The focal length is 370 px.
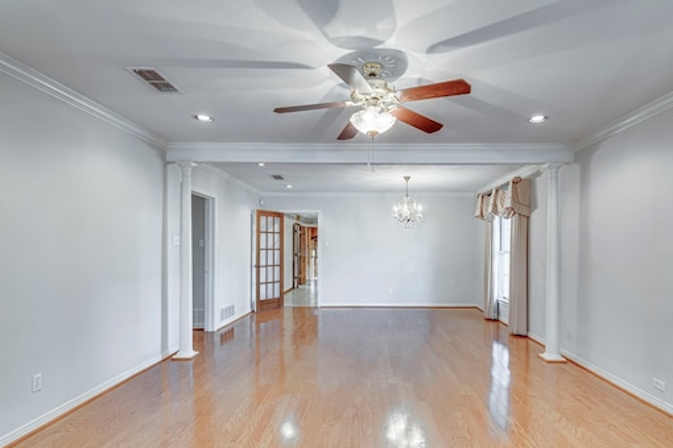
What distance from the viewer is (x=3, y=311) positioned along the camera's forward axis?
2519mm

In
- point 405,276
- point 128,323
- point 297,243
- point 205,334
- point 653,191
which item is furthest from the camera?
point 297,243

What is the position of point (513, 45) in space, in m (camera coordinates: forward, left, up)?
(2.14, -1.06, 1.06)

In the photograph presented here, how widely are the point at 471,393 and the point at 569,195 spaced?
8.74ft

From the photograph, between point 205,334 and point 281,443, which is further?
point 205,334

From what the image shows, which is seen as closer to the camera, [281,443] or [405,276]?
[281,443]

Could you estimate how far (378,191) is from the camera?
7681 mm

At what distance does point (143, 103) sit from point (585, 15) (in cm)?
324

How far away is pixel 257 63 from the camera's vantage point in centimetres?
249

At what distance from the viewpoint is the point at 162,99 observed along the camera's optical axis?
10.4ft

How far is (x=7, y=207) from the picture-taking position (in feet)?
8.51

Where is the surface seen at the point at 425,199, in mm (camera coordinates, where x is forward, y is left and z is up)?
(7747, -1943, 510)

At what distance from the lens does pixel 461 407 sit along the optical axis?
287 cm

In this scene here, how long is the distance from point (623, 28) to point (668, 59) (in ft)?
2.11

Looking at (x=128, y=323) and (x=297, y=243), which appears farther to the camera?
(x=297, y=243)

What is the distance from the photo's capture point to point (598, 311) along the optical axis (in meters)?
3.58

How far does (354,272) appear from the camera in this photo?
784cm

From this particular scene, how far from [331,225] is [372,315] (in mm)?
2156

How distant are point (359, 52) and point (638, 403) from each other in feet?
11.8

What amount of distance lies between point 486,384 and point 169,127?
13.3ft

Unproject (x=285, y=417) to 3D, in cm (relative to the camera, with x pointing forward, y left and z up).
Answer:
(283, 39, -152)

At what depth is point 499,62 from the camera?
2.35m

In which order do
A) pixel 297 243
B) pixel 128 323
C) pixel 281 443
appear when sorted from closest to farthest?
pixel 281 443, pixel 128 323, pixel 297 243
